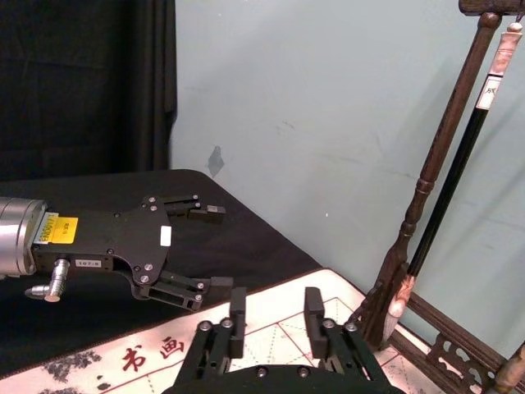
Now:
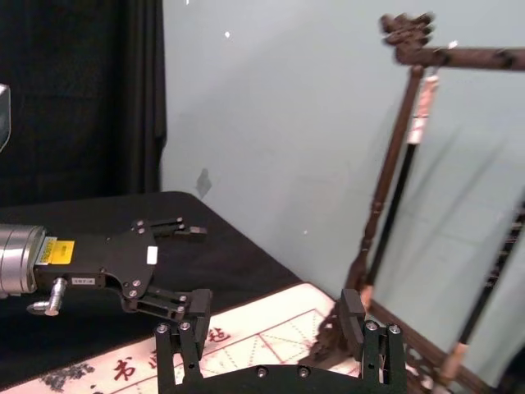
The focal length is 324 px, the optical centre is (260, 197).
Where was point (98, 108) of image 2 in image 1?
[105, 80]
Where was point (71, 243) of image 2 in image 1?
[75, 220]
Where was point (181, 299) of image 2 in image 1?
[199, 286]
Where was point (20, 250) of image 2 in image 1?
[15, 227]
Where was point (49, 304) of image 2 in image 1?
[49, 288]
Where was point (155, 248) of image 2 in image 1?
[169, 228]
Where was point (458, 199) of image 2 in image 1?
[514, 181]
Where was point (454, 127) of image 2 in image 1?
[516, 96]
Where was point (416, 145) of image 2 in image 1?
[486, 111]
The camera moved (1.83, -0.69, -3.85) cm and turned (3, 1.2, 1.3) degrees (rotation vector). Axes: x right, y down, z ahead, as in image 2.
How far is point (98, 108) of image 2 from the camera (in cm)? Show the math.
Same point in image 1: (105, 80)
Lens distortion: small
With the camera's turn undone = (105, 80) rotated by (-3, -1.2, -1.3) degrees = (97, 101)
Shift in y = 101 − 108 = -7 px, too small to triangulate
Estimated depth ≈ 79.1 cm
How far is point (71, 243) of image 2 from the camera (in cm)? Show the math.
Same point in image 1: (75, 220)
Lens distortion: small
With the camera's turn undone = (75, 220) rotated by (-3, -1.2, -1.3) degrees = (66, 242)
Shift in x = 66 − 71 = -5 px, too small to triangulate
Estimated depth ≈ 28.1 cm
